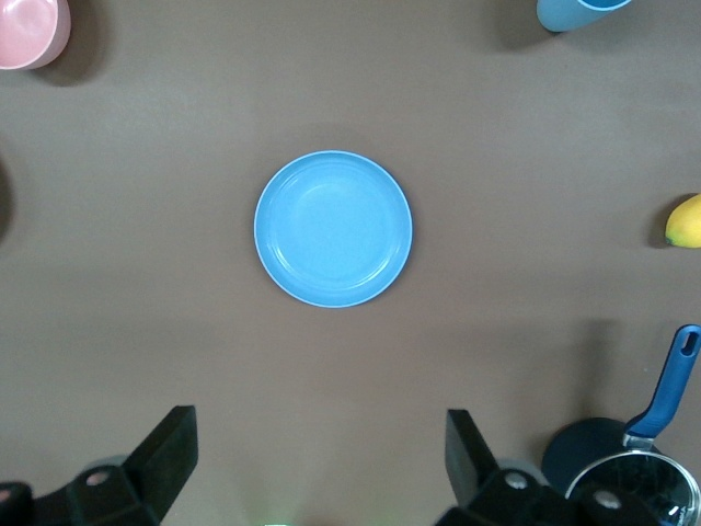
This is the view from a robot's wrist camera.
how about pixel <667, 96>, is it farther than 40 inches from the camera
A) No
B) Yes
A
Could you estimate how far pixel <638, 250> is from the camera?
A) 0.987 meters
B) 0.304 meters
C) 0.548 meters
C
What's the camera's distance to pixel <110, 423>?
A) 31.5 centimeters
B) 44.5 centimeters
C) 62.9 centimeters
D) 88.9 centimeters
C
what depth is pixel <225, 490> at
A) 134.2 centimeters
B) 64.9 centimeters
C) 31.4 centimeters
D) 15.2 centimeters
B
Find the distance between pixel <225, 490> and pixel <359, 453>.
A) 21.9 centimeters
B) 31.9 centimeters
A
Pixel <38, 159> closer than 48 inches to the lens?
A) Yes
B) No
A
